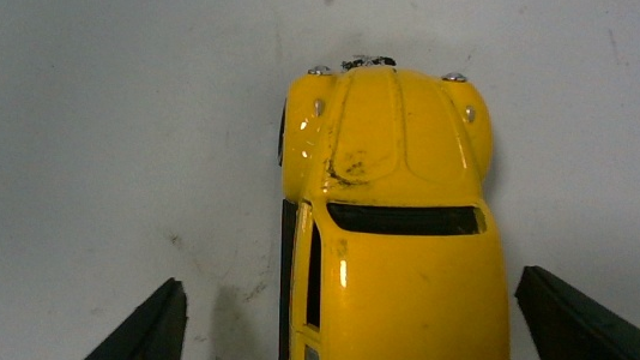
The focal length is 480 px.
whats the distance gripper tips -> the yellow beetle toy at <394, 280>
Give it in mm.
Distance is 18 millimetres.
